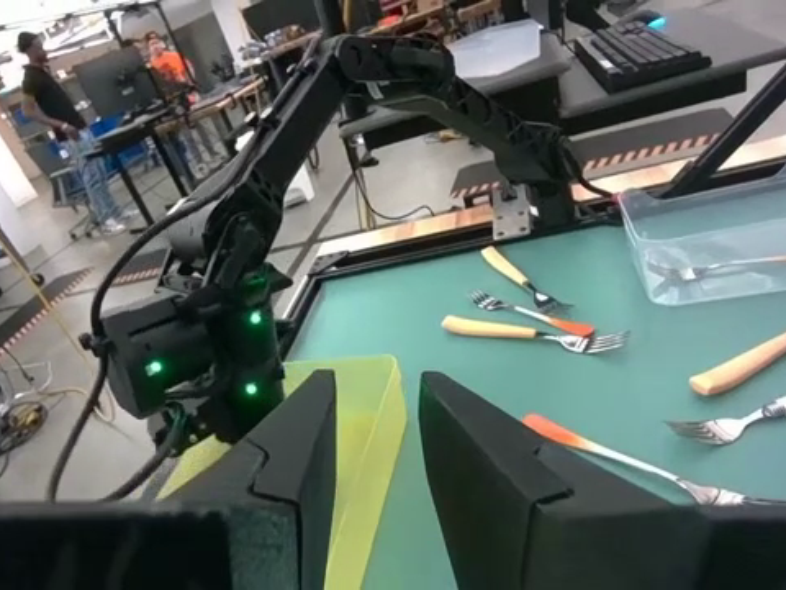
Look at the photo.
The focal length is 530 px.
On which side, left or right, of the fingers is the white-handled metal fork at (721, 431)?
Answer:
right
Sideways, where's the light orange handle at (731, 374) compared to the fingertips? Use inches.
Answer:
right by 12.3 in
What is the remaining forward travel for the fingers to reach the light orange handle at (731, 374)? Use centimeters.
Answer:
28.3 cm
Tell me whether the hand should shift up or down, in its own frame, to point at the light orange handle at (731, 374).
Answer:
down
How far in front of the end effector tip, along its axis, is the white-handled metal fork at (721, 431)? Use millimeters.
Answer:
240 mm
